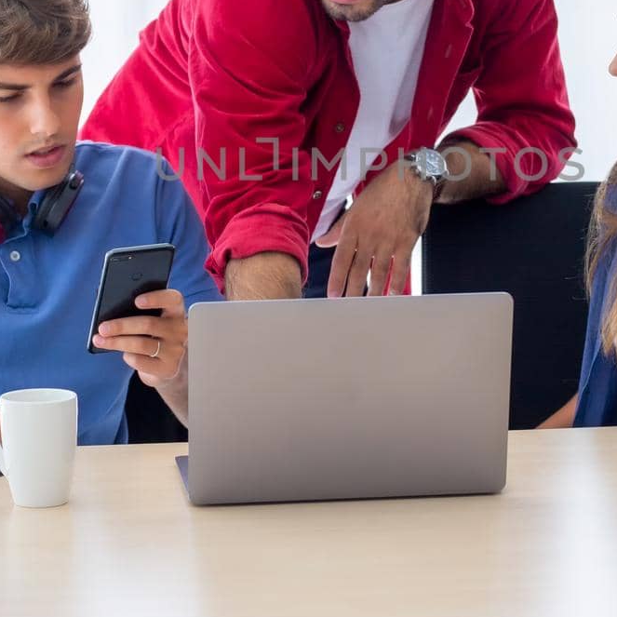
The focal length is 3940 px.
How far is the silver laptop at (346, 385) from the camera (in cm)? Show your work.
Endpoints: (188, 402), (510, 392)
True size ≈ 32.8 cm
Size in the image = sqrt((510 - 188)^2 + (402 - 392)^2) = 322 px
Distance = focal length * true size / size in the image = 3940 * 32.8 / 322 = 401.3 cm
